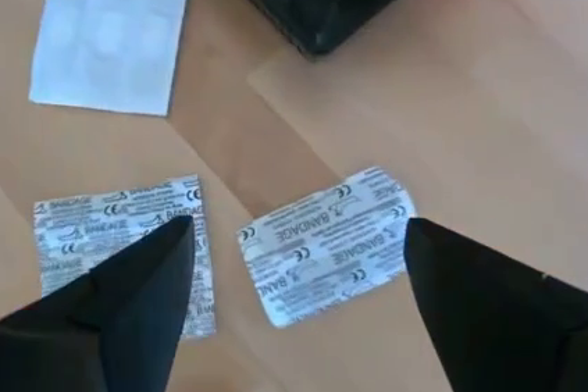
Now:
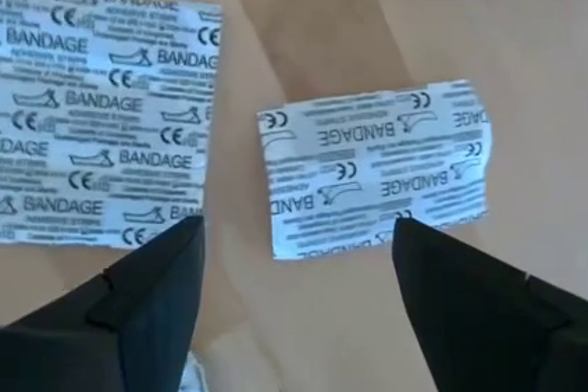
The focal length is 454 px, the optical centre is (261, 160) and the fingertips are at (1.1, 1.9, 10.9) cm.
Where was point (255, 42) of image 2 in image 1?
[224, 188]
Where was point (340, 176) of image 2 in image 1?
[298, 258]
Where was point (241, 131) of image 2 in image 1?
[228, 247]
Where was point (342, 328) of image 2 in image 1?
[340, 370]
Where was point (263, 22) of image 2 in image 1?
[226, 175]
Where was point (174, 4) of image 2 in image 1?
[168, 183]
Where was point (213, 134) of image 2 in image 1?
[211, 253]
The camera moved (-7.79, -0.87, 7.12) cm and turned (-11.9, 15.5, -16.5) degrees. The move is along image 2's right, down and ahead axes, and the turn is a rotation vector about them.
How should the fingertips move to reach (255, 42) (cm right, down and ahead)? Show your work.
In image 1: (224, 188)
Lens distortion: small
Without the rotation = (224, 188) rotated by (11.9, -15.5, 16.5) degrees = (102, 61)
Shift in x = 102 - 255 = -153 px
Pixels from centre = 102 - 261 = -159 px
Depth = (focal length * move right - pixels from centre * move ahead) / shift = (454 * (-7.79) - (-159) * 7.12) / (-153) = (-3536.66 - (-1132.08)) / (-153) = -2404.58 / (-153) = 15.7 cm
Right of the camera = (x - centre x) * depth / focal length = (255 - 261) * 15.7 / 454 = -0.2 cm
Down from the camera = (y - centre y) * depth / focal length = (42 - 160) * 15.7 / 454 = -4.1 cm
Offset = (right, down, depth) - fingertips = (-0.2, -4.1, 15.7) - (1.1, 1.9, 10.9) = (-1.3, -6.0, 4.8) cm
Would closing now pinch that exact spot? no
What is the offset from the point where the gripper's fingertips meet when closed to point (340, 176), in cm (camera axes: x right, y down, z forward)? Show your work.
In image 1: (298, 258)
Lens distortion: small
Without the rotation = (298, 258) rotated by (11.9, -15.5, 16.5) degrees = (160, 153)
Shift in x = 160 - 340 = -180 px
Pixels from centre = 160 - 261 = -101 px
Depth = (focal length * move right - pixels from centre * move ahead) / shift = (454 * (-7.79) - (-101) * 7.12) / (-180) = (-3536.66 - (-719.12)) / (-180) = -2817.54 / (-180) = 15.7 cm
Right of the camera = (x - centre x) * depth / focal length = (340 - 261) * 15.7 / 454 = 2.7 cm
Down from the camera = (y - centre y) * depth / focal length = (176 - 160) * 15.7 / 454 = 0.6 cm
Offset = (right, down, depth) - fingertips = (2.7, 0.6, 15.7) - (1.1, 1.9, 10.9) = (1.6, -1.3, 4.8) cm
Would closing now pinch that exact spot? no
